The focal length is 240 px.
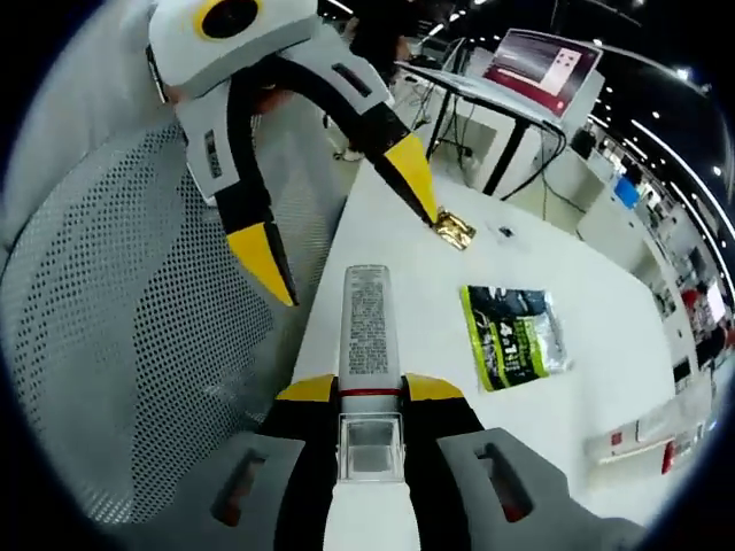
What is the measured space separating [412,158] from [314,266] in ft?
0.518

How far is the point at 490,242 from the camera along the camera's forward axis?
12.21 inches

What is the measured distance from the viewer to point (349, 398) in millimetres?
93

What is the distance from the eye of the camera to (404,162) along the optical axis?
0.109 metres

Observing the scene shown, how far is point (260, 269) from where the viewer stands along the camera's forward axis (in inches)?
4.29

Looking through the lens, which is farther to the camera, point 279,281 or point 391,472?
point 279,281

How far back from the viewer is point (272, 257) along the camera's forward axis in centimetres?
10.8

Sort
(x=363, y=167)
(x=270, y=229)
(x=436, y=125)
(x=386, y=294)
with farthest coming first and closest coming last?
(x=436, y=125), (x=363, y=167), (x=386, y=294), (x=270, y=229)

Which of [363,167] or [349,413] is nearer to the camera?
[349,413]

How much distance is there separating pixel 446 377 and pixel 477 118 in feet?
6.071

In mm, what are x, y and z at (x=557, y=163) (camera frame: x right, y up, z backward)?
(2695, 1545, -2445)

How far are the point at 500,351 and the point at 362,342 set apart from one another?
0.168 m

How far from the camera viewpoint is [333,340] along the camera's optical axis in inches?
7.48

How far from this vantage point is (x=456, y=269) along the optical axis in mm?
265

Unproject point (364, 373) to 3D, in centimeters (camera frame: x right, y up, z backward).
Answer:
(-0.2, -4.5, -10.1)

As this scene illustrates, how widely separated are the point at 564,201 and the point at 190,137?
3992mm

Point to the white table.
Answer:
(597, 379)

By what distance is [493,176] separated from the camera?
2.082 feet
